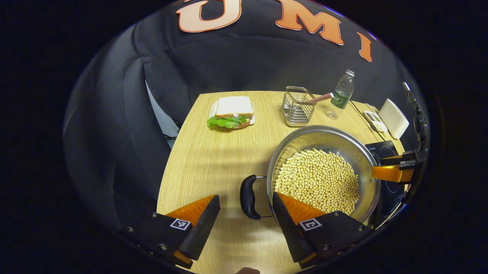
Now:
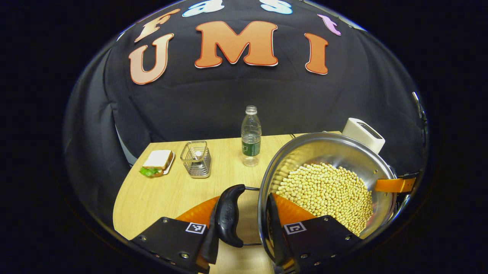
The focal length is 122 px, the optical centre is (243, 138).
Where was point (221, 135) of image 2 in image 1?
hidden
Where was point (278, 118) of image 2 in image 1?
hidden
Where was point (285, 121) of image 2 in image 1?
hidden
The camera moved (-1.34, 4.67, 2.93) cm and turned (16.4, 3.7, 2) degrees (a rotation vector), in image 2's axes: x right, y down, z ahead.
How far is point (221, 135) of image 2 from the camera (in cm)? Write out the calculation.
Match in image 1: hidden, so can't triangulate
Depth ≈ 61.7 cm
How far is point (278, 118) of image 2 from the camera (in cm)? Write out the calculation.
Match in image 1: hidden, so can't triangulate
Depth ≈ 58.2 cm
